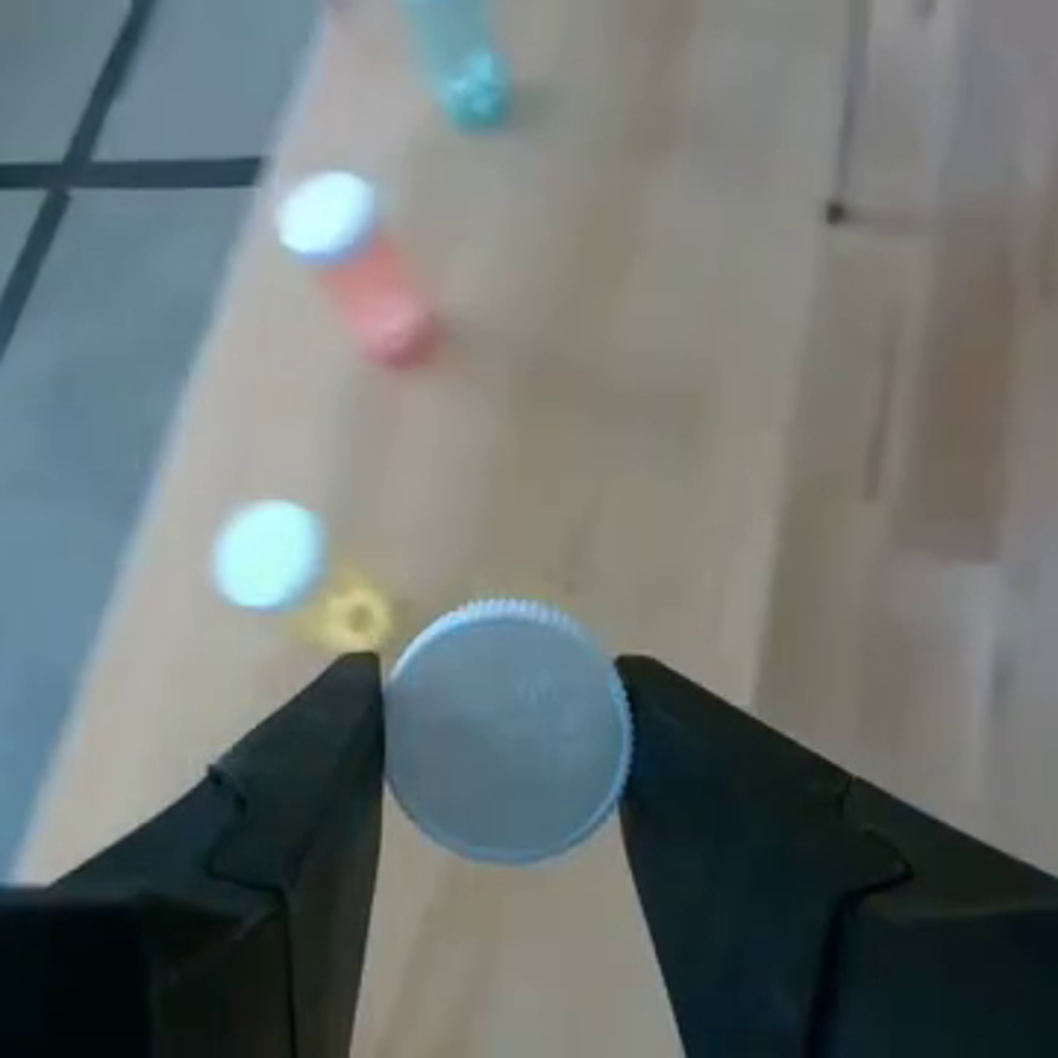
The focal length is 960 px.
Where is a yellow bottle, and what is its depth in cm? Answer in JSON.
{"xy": [280, 574], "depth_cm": 21.4}
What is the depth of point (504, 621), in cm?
10.2
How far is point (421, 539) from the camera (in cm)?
27.1
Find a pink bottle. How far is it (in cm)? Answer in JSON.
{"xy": [333, 233], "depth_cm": 25.1}
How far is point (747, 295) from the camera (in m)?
0.267
